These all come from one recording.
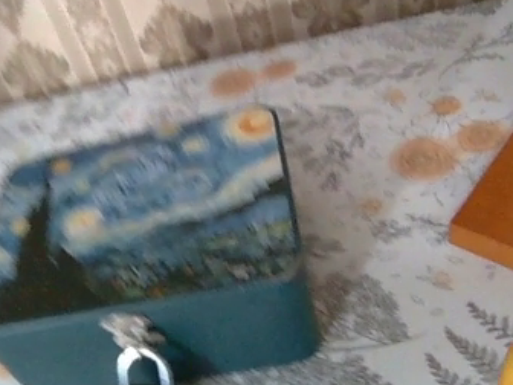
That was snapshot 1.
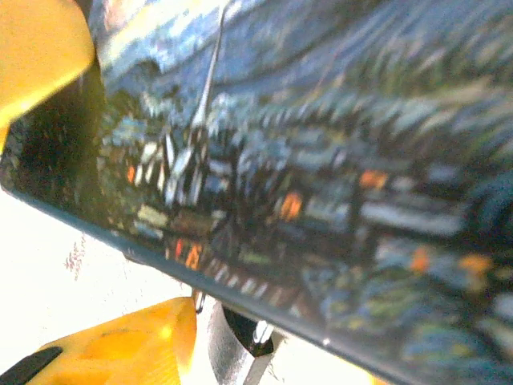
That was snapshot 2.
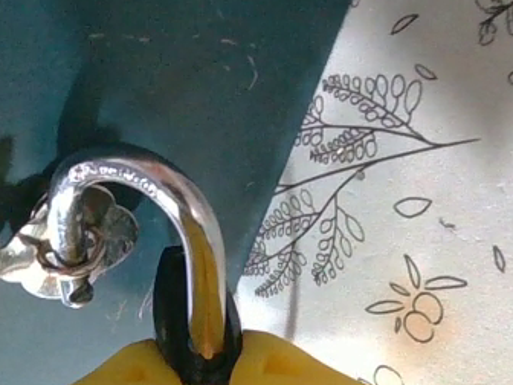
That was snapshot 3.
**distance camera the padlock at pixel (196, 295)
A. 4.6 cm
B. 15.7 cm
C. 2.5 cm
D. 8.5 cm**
D

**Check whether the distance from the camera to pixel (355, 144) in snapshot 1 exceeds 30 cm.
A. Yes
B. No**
A

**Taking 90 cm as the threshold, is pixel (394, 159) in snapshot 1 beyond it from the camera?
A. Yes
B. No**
B

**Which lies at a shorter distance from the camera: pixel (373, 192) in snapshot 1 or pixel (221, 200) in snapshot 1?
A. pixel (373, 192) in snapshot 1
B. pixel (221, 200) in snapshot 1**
B

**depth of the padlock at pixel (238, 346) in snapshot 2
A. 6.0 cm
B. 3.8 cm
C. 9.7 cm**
C

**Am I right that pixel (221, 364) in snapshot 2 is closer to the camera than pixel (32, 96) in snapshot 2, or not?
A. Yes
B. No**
B

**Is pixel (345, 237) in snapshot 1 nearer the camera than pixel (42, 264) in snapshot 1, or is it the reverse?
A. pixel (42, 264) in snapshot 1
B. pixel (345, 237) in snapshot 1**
A

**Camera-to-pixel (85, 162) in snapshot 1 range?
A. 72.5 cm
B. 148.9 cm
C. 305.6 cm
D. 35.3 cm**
D

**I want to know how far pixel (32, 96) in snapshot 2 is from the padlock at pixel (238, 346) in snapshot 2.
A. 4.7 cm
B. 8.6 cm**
B

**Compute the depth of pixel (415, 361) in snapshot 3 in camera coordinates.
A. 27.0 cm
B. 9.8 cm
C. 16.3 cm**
B

